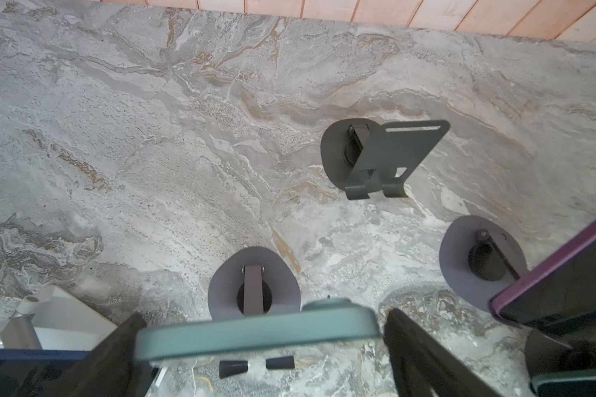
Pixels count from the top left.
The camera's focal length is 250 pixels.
How far to the side of the end effector does the stand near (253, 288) lie in meters? Positive means right.

-0.008

How far must the fingertips go to be at the teal phone in meters?

0.034

